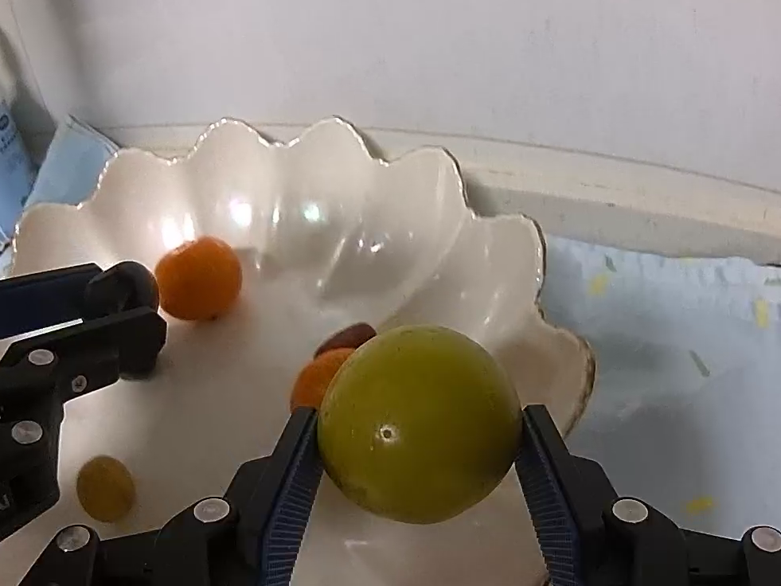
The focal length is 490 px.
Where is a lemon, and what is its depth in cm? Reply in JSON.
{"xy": [419, 416], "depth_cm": 9.7}
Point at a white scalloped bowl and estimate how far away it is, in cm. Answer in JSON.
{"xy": [343, 236], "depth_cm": 24.1}
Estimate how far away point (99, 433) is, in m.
0.187
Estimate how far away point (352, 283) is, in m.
0.236
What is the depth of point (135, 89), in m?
0.253
